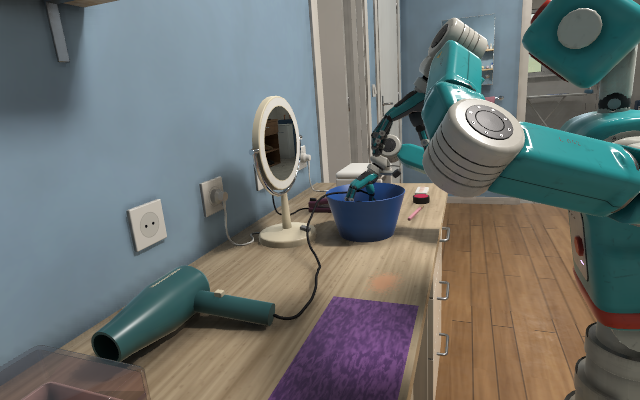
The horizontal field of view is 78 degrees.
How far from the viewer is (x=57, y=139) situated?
60.7 centimetres

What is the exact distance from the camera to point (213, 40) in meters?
0.971

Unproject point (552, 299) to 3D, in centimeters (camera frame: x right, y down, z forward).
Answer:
(121.3, 51.9, 205.0)

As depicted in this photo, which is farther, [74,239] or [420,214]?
[420,214]

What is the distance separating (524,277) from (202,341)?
2200 mm

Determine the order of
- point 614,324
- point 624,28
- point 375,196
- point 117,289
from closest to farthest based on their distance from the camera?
point 624,28 → point 614,324 → point 117,289 → point 375,196

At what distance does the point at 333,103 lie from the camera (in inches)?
96.63

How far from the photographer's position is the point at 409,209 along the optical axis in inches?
46.86

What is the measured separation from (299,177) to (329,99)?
1.114 m

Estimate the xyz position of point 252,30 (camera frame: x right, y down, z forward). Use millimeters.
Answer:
(-197, -494, 1145)

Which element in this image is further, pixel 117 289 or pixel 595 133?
pixel 117 289

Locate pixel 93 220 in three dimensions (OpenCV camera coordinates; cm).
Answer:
(-38.5, 3.5, 66.8)

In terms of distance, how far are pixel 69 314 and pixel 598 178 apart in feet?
2.459

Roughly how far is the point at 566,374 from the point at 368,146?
1567 millimetres

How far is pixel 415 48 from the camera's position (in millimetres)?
3618

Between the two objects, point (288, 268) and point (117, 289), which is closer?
point (117, 289)

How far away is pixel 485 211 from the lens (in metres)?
3.544

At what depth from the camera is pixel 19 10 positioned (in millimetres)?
551

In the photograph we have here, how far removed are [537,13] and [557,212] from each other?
331.7cm

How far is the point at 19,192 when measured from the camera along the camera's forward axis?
1.826 feet

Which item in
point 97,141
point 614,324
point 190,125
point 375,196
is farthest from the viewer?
point 375,196

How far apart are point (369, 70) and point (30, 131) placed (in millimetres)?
2143

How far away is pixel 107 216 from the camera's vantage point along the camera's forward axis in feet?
2.278
